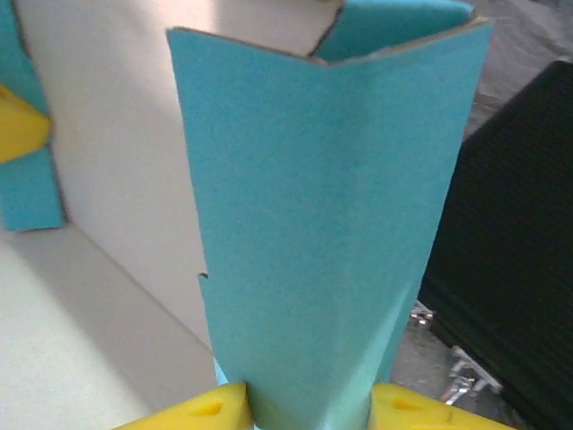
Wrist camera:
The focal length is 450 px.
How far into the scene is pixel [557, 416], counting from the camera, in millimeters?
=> 207
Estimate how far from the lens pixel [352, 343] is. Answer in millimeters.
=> 70
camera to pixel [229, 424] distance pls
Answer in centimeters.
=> 7
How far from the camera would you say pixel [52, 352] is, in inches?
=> 7
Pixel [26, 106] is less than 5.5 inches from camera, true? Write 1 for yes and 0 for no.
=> 0
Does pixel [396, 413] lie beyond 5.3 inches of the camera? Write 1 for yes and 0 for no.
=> 0
